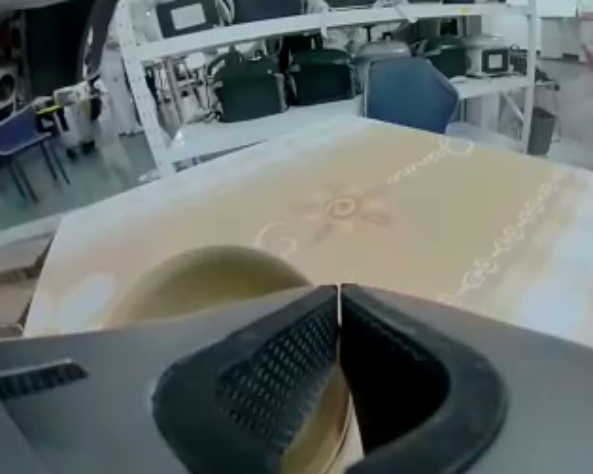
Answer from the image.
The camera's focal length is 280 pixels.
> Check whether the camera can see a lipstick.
no
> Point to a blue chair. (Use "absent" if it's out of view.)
x=410, y=91
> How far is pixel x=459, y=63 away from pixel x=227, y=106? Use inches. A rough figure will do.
Close to 49 inches.
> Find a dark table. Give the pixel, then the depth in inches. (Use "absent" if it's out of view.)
absent
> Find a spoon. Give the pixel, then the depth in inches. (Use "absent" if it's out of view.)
absent
